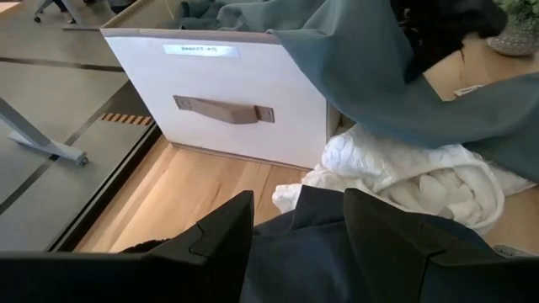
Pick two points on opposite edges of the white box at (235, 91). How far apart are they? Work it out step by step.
True span ≈ 25.7 cm
Endpoints: (124, 70), (329, 109)
Span in pixels = √((329 - 124)² + (109 - 70)²) = 209 px
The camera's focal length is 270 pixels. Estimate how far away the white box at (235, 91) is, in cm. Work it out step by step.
Distance = focal length × true span / span in pixels = 270 × 25.7 / 209 = 33.2 cm
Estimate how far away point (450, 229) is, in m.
0.248
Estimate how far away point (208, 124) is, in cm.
38.3
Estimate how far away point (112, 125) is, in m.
2.029
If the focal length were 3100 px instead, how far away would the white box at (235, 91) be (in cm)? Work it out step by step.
Distance = focal length × true span / span in pixels = 3100 × 25.7 / 209 = 381.2 cm
